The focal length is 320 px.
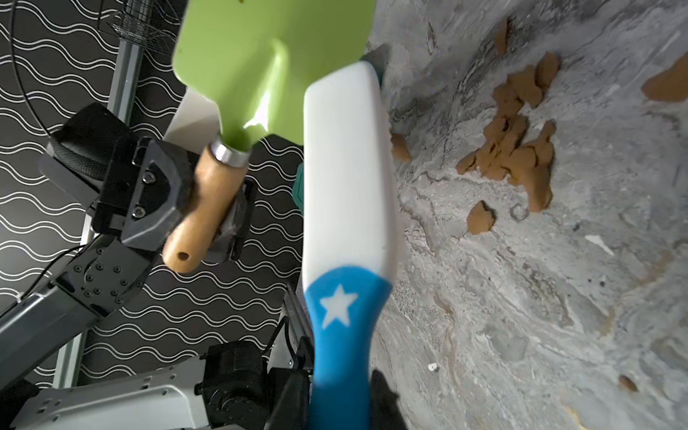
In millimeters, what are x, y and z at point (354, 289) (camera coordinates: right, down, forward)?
(3, 21, 95)

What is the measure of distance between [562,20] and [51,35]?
70.9 cm

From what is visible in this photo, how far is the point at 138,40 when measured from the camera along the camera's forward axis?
1.742ft

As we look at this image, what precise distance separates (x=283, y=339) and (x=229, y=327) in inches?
5.76

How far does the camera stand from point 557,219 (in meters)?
0.187

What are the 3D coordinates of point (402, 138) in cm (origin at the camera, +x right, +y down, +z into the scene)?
(6.9, -8.4, 37.6)

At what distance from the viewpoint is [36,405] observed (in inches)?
13.51

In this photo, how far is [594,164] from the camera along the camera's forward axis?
0.572ft

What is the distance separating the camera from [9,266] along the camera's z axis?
1.754ft

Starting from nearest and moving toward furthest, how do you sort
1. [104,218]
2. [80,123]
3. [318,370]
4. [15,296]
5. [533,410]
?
[318,370]
[533,410]
[104,218]
[80,123]
[15,296]

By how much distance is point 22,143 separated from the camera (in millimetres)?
515

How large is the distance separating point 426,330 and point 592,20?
0.751 ft

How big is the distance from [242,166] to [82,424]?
1.257 feet

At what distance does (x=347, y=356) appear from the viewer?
0.084 metres

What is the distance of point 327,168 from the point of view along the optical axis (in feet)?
0.389

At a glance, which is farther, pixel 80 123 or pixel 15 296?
pixel 15 296

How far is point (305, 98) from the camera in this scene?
13.8cm

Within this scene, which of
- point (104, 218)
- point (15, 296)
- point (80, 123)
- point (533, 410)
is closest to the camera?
point (533, 410)

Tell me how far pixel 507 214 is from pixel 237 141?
18.1 cm

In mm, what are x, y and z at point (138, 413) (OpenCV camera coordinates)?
(-234, 211, 355)

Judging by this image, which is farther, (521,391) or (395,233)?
(521,391)

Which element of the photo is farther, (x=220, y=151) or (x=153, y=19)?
(x=153, y=19)

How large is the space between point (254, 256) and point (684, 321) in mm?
647
